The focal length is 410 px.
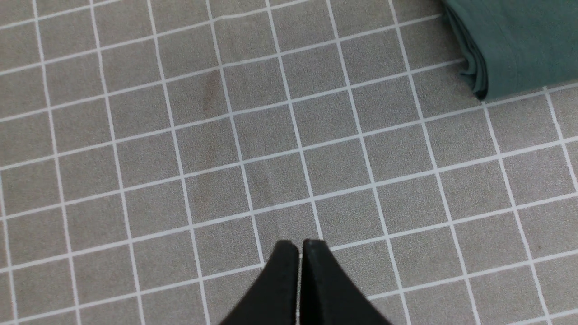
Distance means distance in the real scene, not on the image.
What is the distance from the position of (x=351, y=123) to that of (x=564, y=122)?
15.9 centimetres

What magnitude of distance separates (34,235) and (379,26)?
1.031 ft

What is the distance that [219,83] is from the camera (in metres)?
0.32

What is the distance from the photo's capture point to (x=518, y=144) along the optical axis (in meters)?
0.31

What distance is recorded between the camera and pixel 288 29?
0.33 metres

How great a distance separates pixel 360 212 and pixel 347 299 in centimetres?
22.7

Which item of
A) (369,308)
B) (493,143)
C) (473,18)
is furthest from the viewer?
(493,143)

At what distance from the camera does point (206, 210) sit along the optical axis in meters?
0.31

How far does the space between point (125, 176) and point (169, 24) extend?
12.8 cm

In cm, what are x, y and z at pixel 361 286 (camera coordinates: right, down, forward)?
(5.2, 8.7, 29.9)

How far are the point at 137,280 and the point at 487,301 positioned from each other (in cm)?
25.8

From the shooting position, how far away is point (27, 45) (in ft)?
1.11

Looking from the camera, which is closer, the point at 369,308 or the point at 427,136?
the point at 369,308

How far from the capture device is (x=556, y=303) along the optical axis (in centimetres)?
29.2

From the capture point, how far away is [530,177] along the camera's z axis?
11.94 inches

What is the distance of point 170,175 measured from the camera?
1.043ft

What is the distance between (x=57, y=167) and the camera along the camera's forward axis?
32.3 centimetres

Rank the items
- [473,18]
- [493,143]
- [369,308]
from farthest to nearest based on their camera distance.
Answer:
[493,143], [473,18], [369,308]

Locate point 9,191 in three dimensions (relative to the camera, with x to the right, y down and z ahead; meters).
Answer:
(-0.222, 0.019, 0.323)

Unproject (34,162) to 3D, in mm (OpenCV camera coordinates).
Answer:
(-203, -4, 325)

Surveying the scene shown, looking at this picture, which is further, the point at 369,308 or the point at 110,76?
the point at 110,76

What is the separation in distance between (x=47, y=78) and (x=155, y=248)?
0.17 metres

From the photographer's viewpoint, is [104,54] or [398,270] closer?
[398,270]
